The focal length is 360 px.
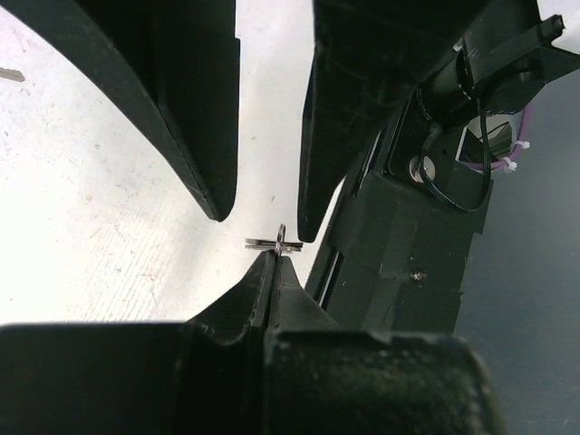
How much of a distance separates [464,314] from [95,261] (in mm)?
342

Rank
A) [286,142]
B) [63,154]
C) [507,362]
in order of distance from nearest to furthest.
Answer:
1. [63,154]
2. [286,142]
3. [507,362]

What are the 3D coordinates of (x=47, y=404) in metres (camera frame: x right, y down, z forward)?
(-0.020, 0.015, 0.030)

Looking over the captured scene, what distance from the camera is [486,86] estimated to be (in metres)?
0.271

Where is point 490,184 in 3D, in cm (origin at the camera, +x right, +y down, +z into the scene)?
(22.0, -4.0, 38.3)

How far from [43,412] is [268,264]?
0.328 feet

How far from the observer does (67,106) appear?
287 mm

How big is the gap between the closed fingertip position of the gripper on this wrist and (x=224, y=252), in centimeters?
16.1

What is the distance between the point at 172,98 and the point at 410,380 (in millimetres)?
74

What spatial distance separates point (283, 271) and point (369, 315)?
9.16 inches

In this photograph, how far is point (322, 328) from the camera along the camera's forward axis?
75 millimetres

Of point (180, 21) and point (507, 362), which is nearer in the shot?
point (180, 21)

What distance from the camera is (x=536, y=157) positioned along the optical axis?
0.409 metres

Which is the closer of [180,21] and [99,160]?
[180,21]

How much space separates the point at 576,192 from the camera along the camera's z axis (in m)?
0.417

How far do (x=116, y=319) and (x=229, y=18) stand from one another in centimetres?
24.8

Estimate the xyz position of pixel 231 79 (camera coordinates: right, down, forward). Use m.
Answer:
(-0.018, -0.045, 0.111)

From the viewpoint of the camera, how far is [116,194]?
0.287 meters

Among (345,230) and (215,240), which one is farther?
(345,230)

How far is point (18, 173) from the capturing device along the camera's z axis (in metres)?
0.271

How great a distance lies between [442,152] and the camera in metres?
0.366

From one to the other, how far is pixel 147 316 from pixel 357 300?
0.181 meters

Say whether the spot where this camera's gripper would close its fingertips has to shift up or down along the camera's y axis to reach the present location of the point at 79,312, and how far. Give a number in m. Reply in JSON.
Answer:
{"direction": "down", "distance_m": 0.052}

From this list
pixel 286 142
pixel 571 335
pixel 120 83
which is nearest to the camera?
pixel 120 83

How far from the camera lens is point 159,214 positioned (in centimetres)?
29.3

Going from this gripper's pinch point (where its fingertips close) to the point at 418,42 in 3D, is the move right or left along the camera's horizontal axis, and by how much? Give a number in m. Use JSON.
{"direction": "right", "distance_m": 0.023}

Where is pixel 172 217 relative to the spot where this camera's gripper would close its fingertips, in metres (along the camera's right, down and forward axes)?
(-0.091, -0.021, 0.147)
